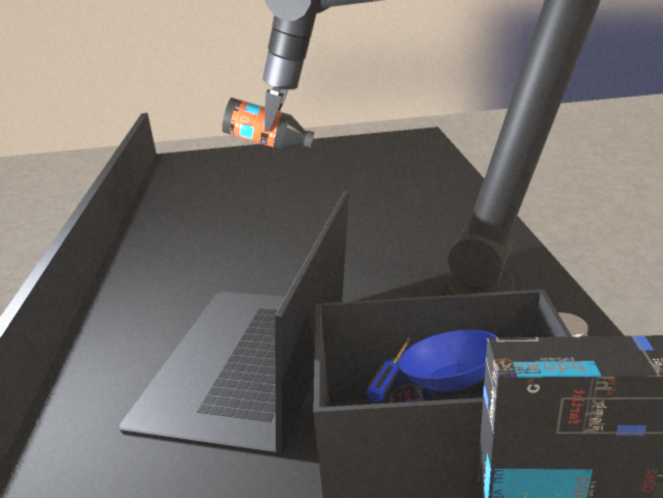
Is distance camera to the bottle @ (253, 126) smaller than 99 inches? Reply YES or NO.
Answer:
YES.
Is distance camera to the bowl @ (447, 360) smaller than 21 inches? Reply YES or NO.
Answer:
NO.
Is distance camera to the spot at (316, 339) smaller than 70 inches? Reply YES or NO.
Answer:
YES.
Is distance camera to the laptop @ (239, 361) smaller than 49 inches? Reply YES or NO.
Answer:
YES.
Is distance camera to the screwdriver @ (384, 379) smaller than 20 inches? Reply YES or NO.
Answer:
NO.
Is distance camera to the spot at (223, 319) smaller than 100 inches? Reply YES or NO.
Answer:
YES.
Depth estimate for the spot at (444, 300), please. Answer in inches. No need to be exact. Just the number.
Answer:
31
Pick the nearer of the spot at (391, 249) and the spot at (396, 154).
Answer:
spot at (391, 249)
